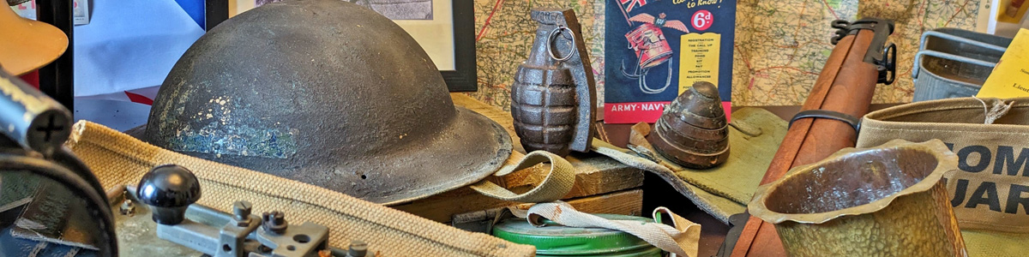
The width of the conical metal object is 6.2 centimeters.
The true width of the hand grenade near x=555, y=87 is 6.1 centimeters.
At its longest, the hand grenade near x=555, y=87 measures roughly 10.7 centimeters.
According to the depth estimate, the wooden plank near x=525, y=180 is 73.7 centimeters from the camera.
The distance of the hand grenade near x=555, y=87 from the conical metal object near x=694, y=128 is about 16.1 centimeters.
